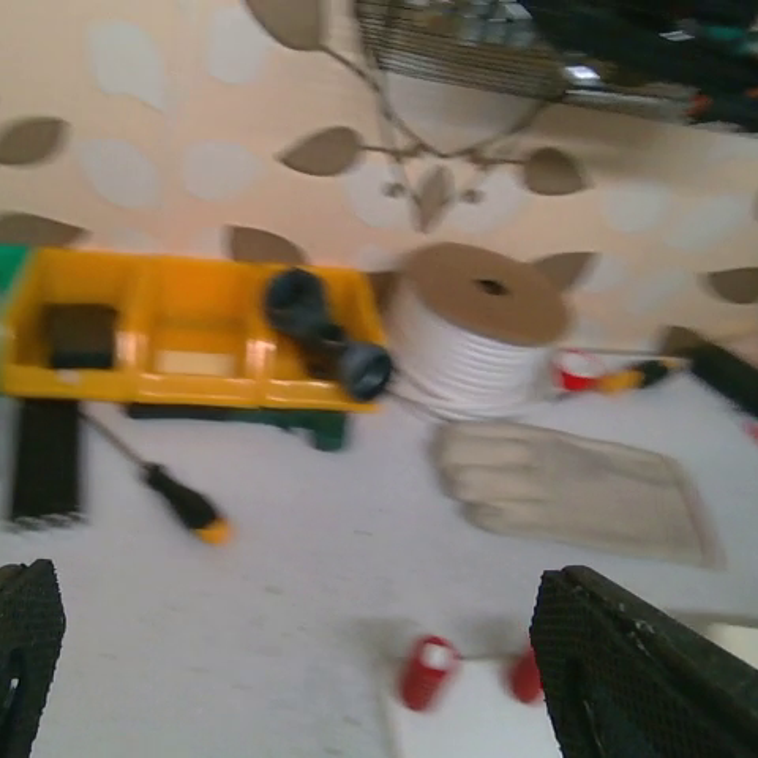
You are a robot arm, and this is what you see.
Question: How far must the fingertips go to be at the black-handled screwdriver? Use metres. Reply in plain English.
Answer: That's about 0.410 m.

